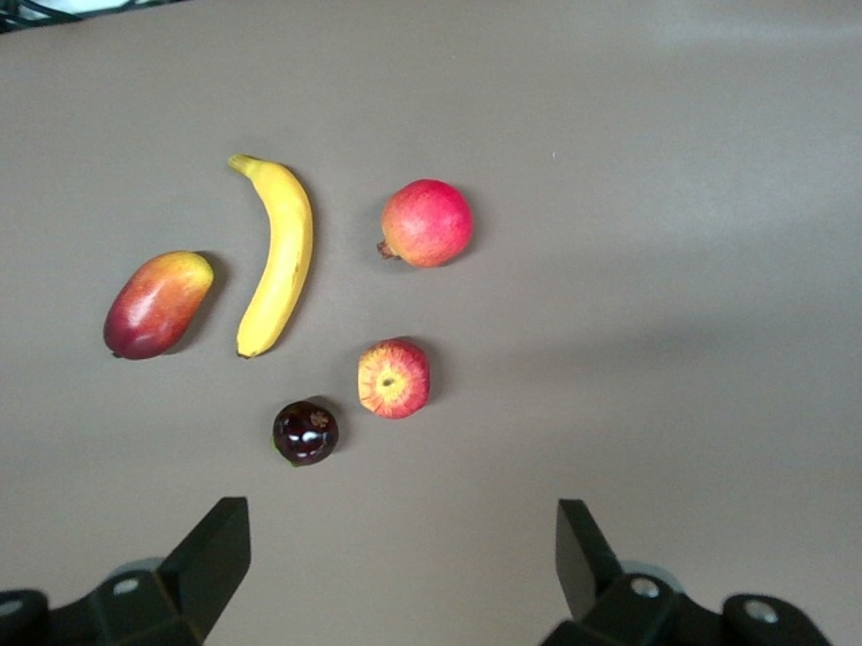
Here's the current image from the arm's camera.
Q1. fingertips to the banana at <279, 189> under 20 in? (Y/N)
A1. Y

